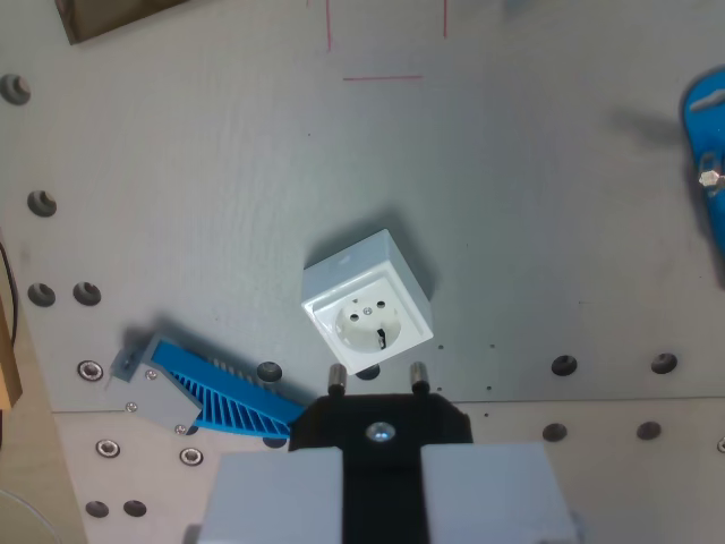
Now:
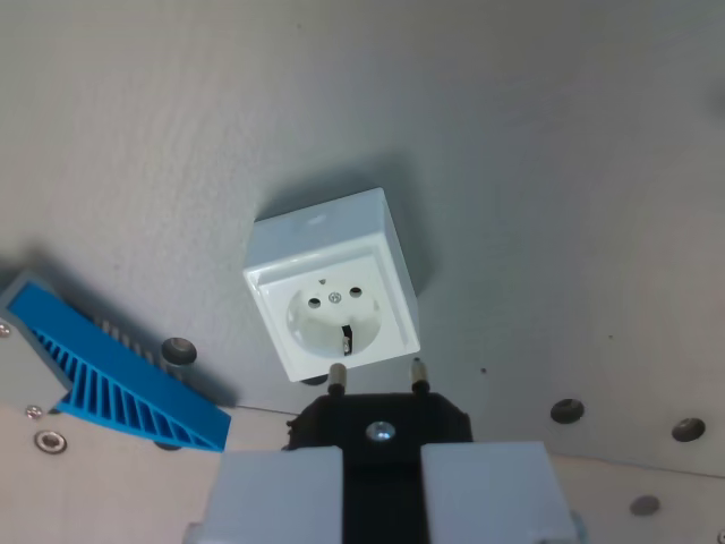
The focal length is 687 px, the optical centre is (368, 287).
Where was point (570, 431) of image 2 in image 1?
[569, 380]
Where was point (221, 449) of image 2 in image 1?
hidden
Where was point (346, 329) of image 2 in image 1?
[380, 331]
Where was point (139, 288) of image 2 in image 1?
[234, 331]
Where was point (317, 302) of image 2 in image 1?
[356, 316]
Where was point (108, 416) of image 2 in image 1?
[230, 424]
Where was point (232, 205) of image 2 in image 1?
[287, 261]
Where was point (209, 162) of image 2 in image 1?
[266, 236]
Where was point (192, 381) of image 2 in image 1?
[282, 391]
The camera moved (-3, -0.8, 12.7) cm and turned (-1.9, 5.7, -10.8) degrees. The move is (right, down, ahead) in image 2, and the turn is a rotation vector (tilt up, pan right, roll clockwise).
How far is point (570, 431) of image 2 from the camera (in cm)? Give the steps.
In image 1: (569, 380)
Lens distortion: small
Corrected for the turn = (569, 380) rotated by (1.9, -5.7, 10.8) degrees = (478, 384)
Shift in x = 478 − 570 = -92 px
Pixels from centre = 478 − 368 = 110 px
Depth = (focal length × move right − pixels from centre × move ahead) / shift = (687 × (-3) − 110 × 12.7) / (-92) = (-2061 − 1397) / (-92) = -3458 / (-92) = 37.6 cm
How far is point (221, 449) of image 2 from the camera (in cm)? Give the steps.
In image 1: hidden, so can't triangulate
Estimated depth ≈ 34.4 cm
